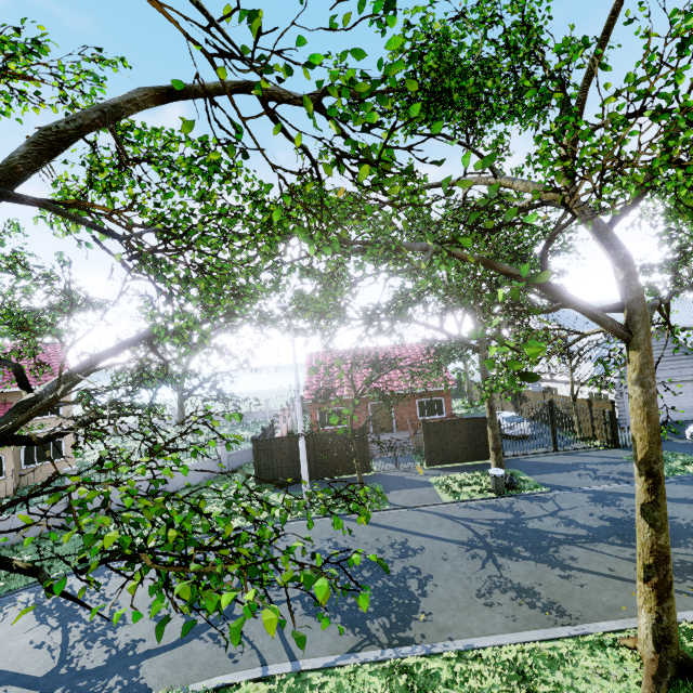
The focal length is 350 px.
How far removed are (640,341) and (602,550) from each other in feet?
23.8

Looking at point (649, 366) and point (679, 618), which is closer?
point (649, 366)

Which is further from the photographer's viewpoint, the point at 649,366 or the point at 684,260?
the point at 684,260

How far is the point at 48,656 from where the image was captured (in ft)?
27.1

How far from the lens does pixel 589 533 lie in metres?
11.3

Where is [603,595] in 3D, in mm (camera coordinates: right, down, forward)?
(6361, 6147, 8570)

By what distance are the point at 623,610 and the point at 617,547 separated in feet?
9.59

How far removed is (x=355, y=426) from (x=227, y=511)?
10.6m

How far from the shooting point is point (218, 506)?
16.3 m

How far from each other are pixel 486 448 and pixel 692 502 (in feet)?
26.1

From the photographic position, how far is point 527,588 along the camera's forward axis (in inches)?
356

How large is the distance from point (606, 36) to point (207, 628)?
1575 cm

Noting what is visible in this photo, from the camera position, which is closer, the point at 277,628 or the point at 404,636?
the point at 404,636

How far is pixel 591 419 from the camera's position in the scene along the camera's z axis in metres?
20.8

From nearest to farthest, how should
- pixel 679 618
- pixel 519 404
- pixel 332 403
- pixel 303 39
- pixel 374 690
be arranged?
pixel 303 39, pixel 332 403, pixel 374 690, pixel 679 618, pixel 519 404

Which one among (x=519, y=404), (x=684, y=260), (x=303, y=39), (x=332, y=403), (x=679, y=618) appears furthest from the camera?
(x=519, y=404)

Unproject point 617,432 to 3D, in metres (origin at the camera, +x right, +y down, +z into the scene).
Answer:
(14.92, 4.74, 19.06)

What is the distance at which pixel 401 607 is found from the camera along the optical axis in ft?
28.8

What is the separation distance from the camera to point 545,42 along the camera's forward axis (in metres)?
7.82

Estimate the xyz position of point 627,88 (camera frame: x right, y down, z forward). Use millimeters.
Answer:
(3152, -2897, 3887)

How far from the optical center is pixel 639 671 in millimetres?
6504

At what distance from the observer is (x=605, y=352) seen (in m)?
23.2

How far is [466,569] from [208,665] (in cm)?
698
